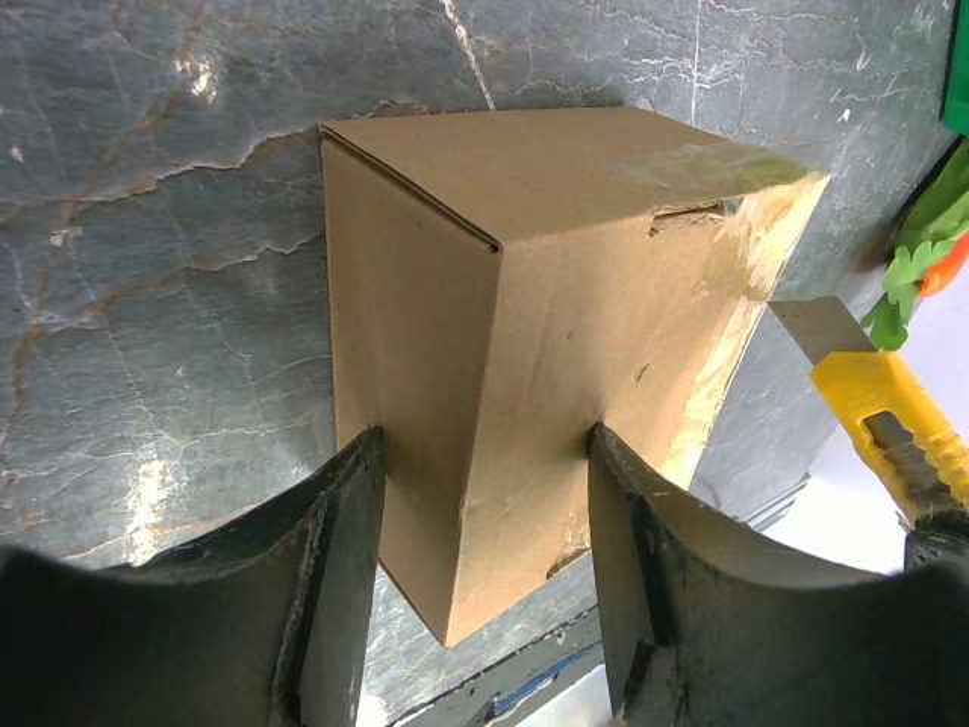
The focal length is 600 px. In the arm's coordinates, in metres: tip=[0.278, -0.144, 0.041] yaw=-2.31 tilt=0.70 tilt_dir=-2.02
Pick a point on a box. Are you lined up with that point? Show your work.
Box: at (547, 273)
Going straight down, the gripper lands at: (484, 442)
Gap right in the image ≈ -0.006 m, after correcting for the viewing angle (in raw pixels, the point is right of the landing spot)
Gap up in the image ≈ 0.061 m
Image right, in the arm's axes = (cos(yaw), sin(yaw)) = (cos(-2.31), sin(-2.31)) = (-0.674, -0.739)
Image up, in the arm's axes = (-sin(yaw), cos(yaw)) = (0.739, -0.674)
Move = gap right × image right + gap up × image up = -0.006 × (-0.674, -0.739) + 0.061 × (0.739, -0.674) = (0.049, -0.037) m
Target = tip + move = (0.278, -0.144) + (0.049, -0.037) = (0.327, -0.181) m
Length of the move = √(0.049² + (-0.037)²) = 0.061 m
Lined up (within 0.02 m)? 0.061 ≥ 0.02, so no
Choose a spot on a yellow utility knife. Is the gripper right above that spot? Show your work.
Yellow utility knife: at (903, 435)
Going straight down, the gripper lands at: (484, 442)
Gap right in the image ≈ 0.077 m
Gap up in the image ≈ 0.006 m
Image right, in the arm's axes = (cos(yaw), sin(yaw)) = (cos(-2.31), sin(-2.31)) = (-0.674, -0.739)
Image up, in the arm's axes = (-sin(yaw), cos(yaw)) = (0.739, -0.674)
Move = gap right × image right + gap up × image up = 0.077 × (-0.674, -0.739) + 0.006 × (0.739, -0.674) = (-0.047, -0.061) m
Target = tip + move = (0.278, -0.144) + (-0.047, -0.061) = (0.231, -0.205) m
Length of the move = √((-0.047)² + (-0.061)²) = 0.077 m
Lined up (within 0.02 m)? 0.077 ≥ 0.02, so no
